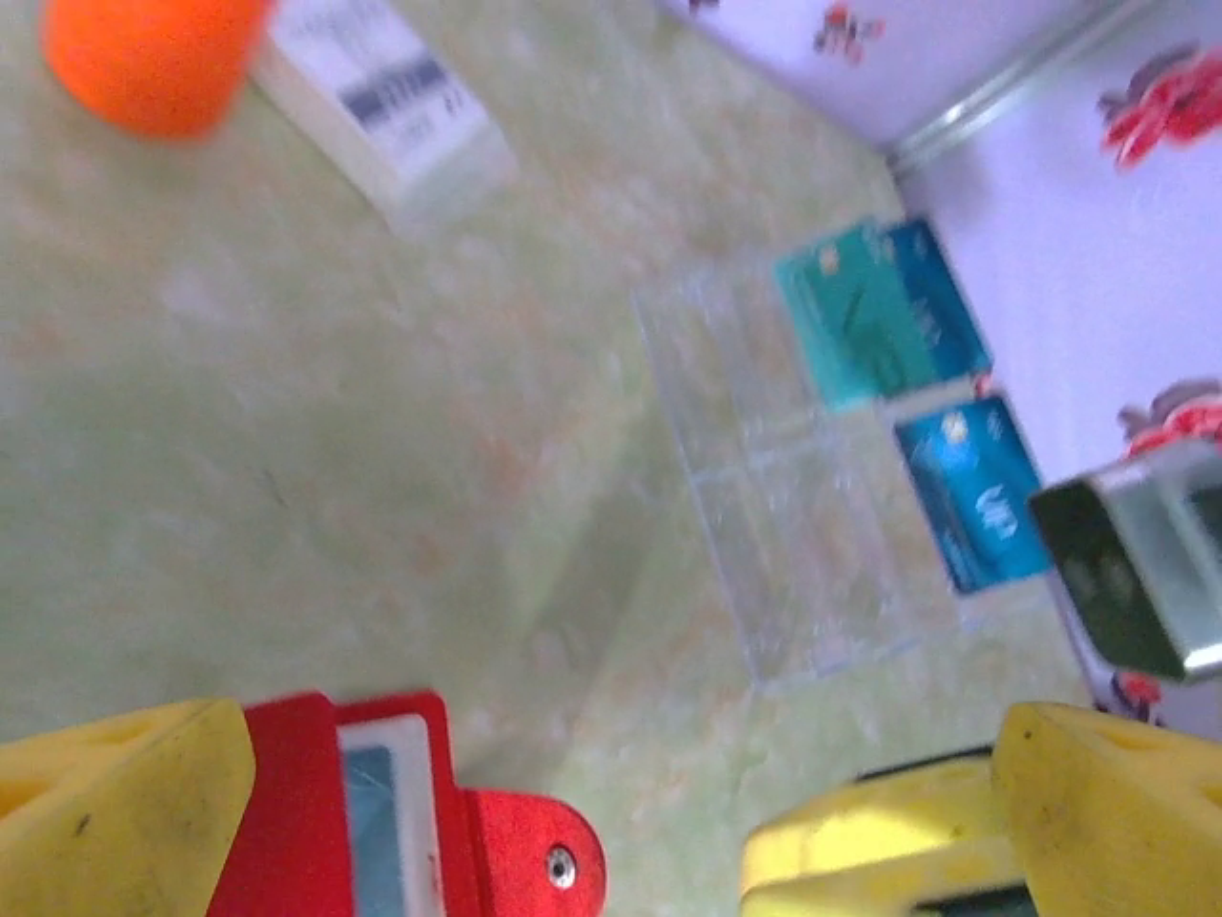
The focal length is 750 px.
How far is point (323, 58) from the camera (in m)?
0.276
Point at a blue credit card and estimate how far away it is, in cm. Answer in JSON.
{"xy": [965, 453], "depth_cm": 35.0}
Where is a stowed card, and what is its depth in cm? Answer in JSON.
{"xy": [388, 765], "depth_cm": 20.0}
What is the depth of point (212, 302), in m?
0.233
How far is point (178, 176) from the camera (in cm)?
24.0
